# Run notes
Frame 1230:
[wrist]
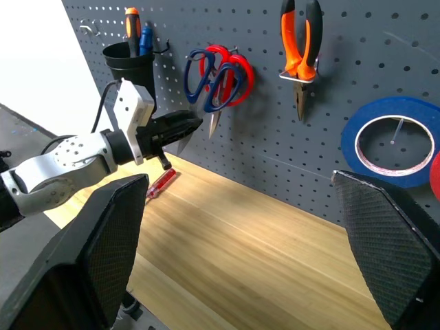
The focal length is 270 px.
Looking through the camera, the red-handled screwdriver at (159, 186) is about 60 centimetres away.
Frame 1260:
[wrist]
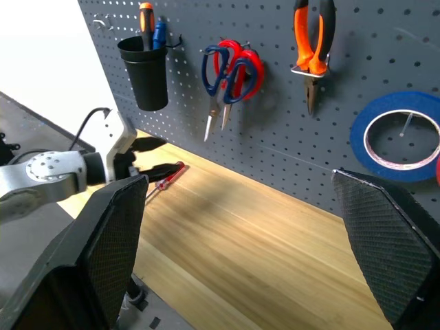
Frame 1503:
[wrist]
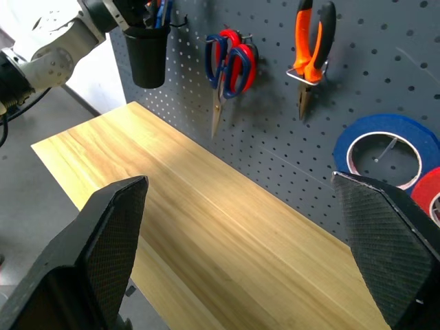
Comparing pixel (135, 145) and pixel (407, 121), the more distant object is pixel (135, 145).
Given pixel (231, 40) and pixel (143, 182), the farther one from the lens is pixel (231, 40).
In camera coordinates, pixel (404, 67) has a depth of 27 centimetres.
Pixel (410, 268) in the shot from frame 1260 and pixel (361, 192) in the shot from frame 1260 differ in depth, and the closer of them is pixel (410, 268) in the shot from frame 1260.
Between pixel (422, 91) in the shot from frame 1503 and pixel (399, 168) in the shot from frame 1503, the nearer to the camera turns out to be pixel (422, 91) in the shot from frame 1503.
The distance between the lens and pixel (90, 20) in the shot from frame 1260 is 63 centimetres.
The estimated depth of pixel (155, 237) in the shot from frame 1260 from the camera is 51 centimetres.
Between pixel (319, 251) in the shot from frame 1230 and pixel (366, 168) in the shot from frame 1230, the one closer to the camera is pixel (366, 168) in the shot from frame 1230.
